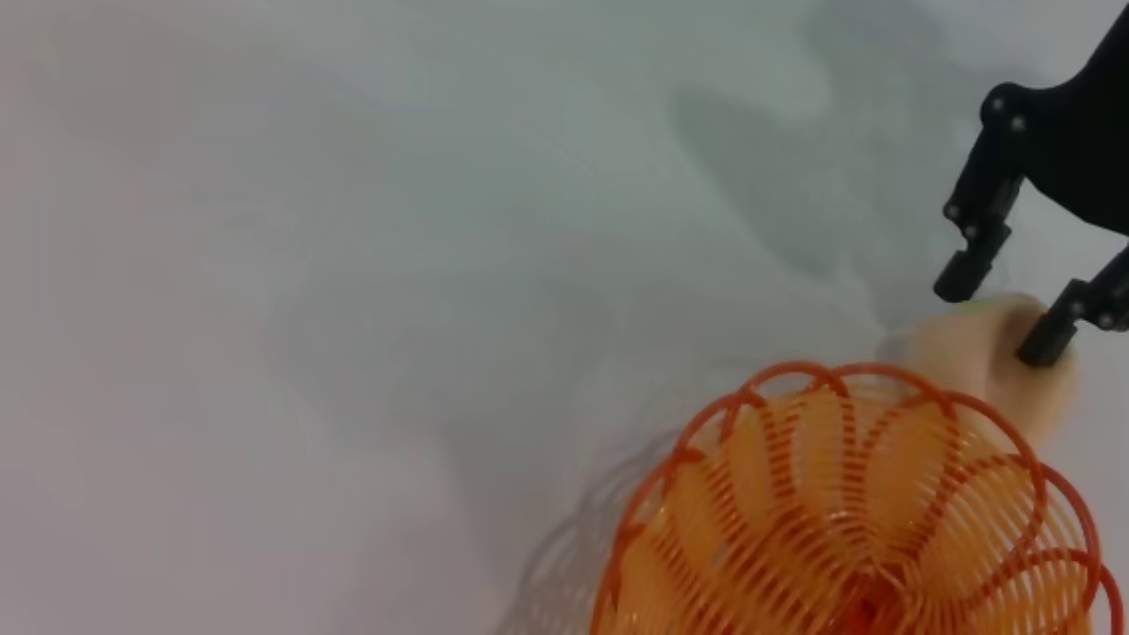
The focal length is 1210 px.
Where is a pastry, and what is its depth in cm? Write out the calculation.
Position in the image: (974, 347)
Opposite edges: (942, 315), (1072, 396)
Size in pixels = √((1072 − 942)² + (396 − 315)²) = 153 px
Real size ≈ 5.4 cm
Distance = focal length × real size ÷ size in pixels = 1210 × 5.4 ÷ 153 = 42.7 cm
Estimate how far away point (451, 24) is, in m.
0.498
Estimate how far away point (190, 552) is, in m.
0.316
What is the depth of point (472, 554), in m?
0.340
